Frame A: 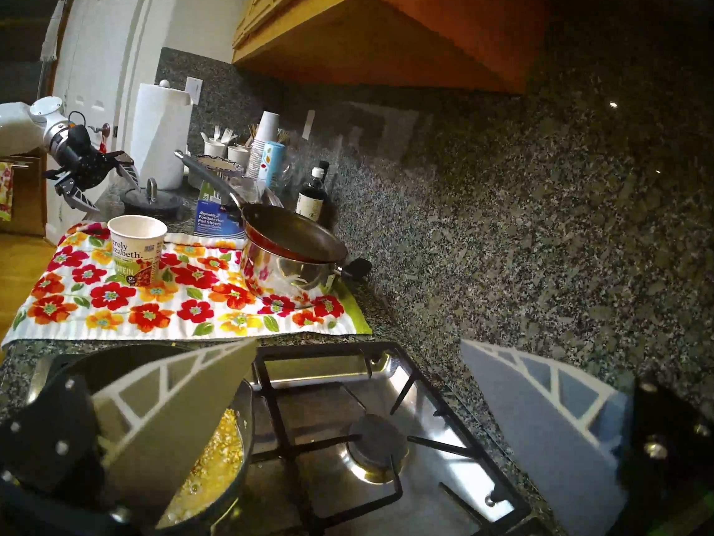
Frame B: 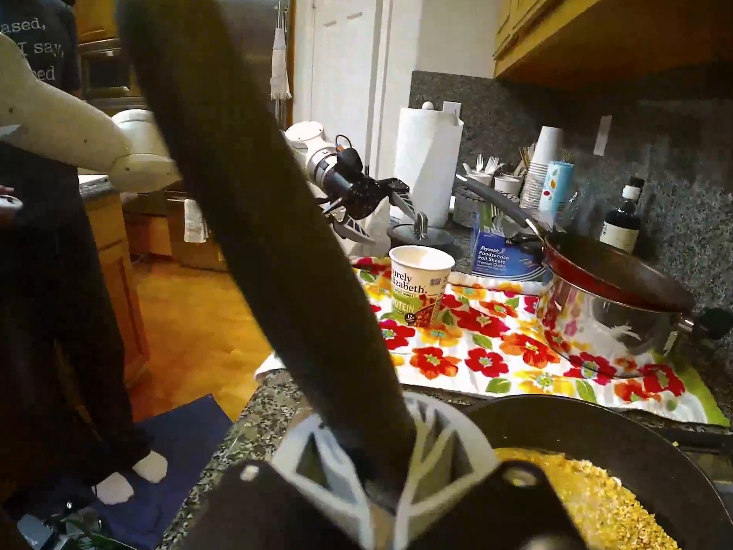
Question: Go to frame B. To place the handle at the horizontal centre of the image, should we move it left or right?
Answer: Left.

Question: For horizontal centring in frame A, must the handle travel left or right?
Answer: Right.

